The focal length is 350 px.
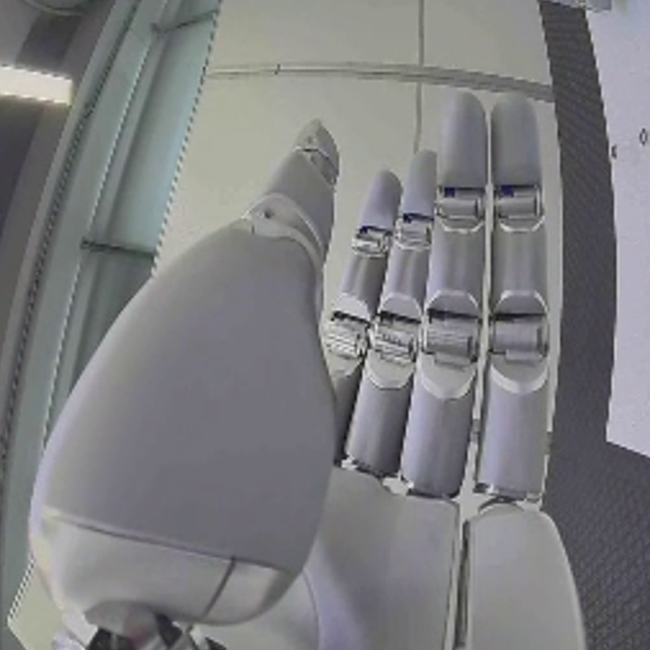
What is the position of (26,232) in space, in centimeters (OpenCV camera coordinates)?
(-135.6, -29.9, 118.7)

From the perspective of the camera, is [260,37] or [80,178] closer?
[260,37]

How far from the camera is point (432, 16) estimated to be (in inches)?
36.16

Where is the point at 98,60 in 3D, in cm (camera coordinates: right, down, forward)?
(-110.3, -103.0, 125.8)

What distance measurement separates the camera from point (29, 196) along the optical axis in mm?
1192

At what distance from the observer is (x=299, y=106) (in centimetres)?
102.8

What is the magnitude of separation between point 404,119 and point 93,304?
1.726 metres

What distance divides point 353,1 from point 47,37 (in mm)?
1582

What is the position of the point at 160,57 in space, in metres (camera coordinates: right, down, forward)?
(-0.909, -1.196, 1.558)

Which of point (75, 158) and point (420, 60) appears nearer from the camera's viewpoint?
point (420, 60)

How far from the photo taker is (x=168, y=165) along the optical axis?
4.989 ft

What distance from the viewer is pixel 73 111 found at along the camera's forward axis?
3.950 ft

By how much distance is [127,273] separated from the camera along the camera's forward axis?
5.248 ft

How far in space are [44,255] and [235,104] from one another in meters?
1.194

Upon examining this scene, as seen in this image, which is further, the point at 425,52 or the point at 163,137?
the point at 163,137

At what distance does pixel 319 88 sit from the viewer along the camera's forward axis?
3.323ft

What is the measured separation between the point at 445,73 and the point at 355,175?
0.393 metres

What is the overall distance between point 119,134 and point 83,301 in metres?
0.797

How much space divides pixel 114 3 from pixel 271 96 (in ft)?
3.569

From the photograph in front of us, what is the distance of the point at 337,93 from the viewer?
1.001 meters

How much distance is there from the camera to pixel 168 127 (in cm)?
153.8
